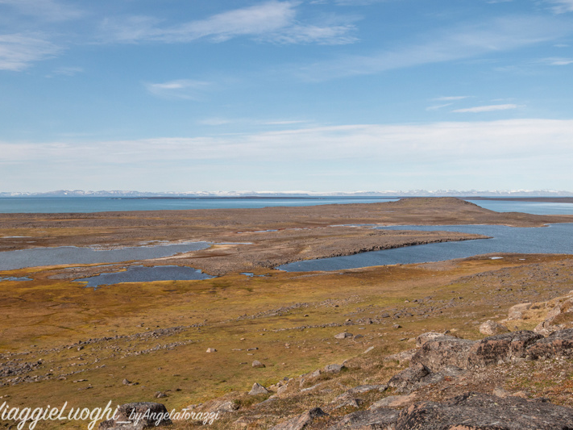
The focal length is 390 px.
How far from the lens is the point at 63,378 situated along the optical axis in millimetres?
23579

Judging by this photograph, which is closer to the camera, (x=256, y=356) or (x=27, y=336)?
(x=256, y=356)

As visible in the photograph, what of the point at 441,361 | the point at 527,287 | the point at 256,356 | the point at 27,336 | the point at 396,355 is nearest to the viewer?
the point at 441,361

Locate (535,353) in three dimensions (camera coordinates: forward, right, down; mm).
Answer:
(12927, 8482, 4732)

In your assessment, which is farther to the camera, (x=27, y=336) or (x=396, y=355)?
(x=27, y=336)

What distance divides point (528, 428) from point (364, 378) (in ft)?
33.3

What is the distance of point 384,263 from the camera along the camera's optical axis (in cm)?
7228

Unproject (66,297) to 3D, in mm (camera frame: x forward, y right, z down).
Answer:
(48235, -27176, 10206)

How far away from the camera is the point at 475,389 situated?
1191cm

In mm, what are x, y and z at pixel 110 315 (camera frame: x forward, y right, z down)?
(40313, -18181, 10388)

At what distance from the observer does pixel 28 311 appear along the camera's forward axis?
41582 mm

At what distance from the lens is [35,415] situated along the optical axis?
18844 millimetres

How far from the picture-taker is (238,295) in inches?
1903

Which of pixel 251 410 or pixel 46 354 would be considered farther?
pixel 46 354

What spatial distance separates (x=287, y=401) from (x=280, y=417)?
2366mm

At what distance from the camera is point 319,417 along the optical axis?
12161 millimetres

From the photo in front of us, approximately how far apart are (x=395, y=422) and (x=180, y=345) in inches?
891

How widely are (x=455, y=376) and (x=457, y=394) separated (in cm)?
296

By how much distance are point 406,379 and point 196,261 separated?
61.5m

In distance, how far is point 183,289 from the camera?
171 ft

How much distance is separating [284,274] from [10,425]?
150 feet

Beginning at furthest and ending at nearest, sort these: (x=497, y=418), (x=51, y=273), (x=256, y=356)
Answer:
(x=51, y=273) → (x=256, y=356) → (x=497, y=418)

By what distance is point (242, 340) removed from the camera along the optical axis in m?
29.9
